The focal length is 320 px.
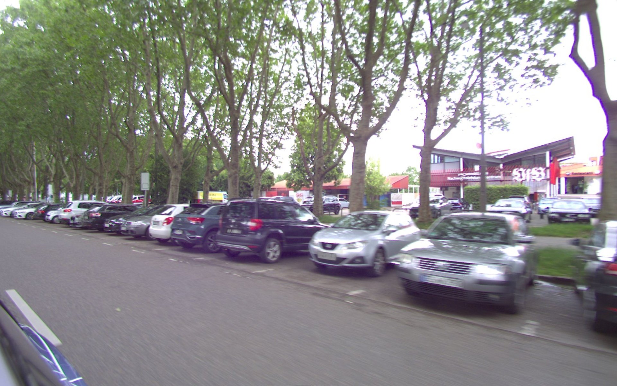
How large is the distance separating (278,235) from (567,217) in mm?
15353

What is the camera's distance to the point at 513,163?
35.4 m

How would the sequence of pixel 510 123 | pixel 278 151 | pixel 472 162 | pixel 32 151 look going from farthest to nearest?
pixel 32 151
pixel 472 162
pixel 278 151
pixel 510 123

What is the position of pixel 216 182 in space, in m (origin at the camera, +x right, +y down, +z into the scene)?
(-17.32, -1.83, 63.45)

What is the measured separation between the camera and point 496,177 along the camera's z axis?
34517 millimetres

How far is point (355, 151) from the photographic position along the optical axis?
1167 centimetres

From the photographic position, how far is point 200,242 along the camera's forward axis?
376 inches

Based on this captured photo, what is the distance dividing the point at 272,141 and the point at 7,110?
1013 inches

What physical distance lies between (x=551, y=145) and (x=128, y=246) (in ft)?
123

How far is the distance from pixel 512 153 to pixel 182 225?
35.2 metres

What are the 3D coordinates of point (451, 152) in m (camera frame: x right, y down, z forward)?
(17.64, -4.57, 38.27)

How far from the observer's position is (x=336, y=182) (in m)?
48.9

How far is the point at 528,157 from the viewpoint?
35.0 metres

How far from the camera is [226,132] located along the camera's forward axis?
123ft

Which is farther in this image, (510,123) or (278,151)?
(278,151)

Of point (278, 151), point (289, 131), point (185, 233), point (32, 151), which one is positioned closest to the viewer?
point (185, 233)

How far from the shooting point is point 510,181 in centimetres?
3384

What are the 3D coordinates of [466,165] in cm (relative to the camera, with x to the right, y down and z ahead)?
(1950, -311, 3844)

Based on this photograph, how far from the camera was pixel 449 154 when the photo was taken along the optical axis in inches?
1502

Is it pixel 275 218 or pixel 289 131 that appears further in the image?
pixel 289 131

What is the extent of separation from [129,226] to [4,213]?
1070 inches

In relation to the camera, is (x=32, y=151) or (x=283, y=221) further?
(x=32, y=151)

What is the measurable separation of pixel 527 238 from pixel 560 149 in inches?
1594
